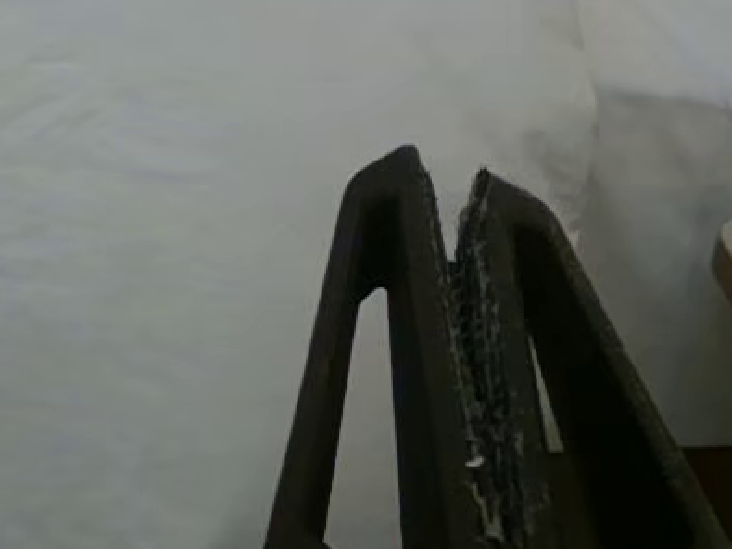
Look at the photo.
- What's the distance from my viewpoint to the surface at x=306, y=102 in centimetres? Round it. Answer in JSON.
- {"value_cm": 48}
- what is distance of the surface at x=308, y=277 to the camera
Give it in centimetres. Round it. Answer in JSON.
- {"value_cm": 48}
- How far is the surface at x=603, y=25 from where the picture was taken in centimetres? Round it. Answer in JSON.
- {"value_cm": 57}
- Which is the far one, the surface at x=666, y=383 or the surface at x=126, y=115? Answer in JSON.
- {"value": "surface at x=666, y=383"}
